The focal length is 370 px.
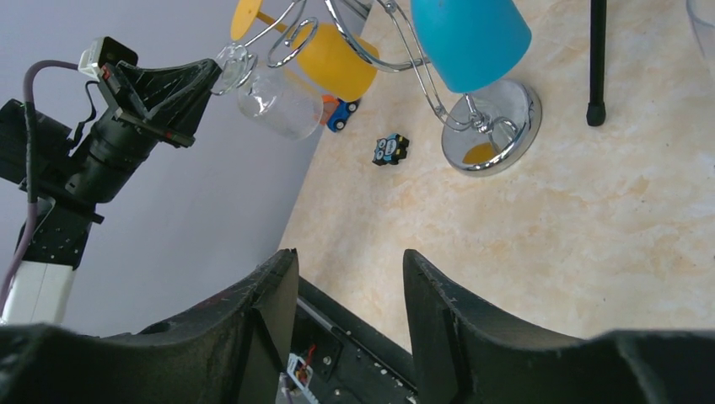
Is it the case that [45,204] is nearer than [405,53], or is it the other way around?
[45,204]

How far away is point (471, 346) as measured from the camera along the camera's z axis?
0.06 meters

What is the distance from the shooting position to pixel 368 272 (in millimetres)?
623

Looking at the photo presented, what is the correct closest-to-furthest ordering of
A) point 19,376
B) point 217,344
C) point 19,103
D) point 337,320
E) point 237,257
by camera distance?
1. point 19,376
2. point 217,344
3. point 19,103
4. point 337,320
5. point 237,257

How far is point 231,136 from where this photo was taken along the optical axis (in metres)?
0.84

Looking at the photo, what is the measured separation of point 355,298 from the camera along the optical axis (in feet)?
2.05

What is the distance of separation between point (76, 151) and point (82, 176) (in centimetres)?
2.6

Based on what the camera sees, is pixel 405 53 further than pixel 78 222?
Yes

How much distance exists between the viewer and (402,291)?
552mm

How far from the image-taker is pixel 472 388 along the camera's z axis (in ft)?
0.20

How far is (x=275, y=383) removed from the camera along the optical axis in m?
0.10

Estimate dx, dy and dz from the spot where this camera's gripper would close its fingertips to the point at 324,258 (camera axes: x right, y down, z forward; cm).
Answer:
(-6.3, 8.8, 58.0)

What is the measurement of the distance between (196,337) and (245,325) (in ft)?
0.06

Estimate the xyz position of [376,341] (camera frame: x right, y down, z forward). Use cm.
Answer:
(2.9, 21.1, 56.1)

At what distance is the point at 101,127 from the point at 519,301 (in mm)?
486

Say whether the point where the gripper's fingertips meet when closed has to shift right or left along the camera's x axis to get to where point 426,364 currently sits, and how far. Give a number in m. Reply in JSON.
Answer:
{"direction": "right", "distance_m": 0.022}

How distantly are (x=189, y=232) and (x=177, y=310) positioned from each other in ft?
0.61

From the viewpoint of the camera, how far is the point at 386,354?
21.21 inches

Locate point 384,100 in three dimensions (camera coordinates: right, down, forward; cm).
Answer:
(5.4, -21.4, 75.0)

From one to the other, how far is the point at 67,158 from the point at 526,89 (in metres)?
0.55

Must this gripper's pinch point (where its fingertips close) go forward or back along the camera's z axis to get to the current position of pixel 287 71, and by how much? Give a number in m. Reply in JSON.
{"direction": "forward", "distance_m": 0.221}

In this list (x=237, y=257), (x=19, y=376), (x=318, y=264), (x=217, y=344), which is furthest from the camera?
(x=237, y=257)

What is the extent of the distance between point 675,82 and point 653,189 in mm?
118

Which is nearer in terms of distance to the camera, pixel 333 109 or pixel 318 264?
pixel 318 264

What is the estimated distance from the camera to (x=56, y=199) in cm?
37.6

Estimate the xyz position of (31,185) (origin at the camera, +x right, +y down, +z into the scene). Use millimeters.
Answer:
(-319, -19, 352)

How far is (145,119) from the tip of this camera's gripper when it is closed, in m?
0.30
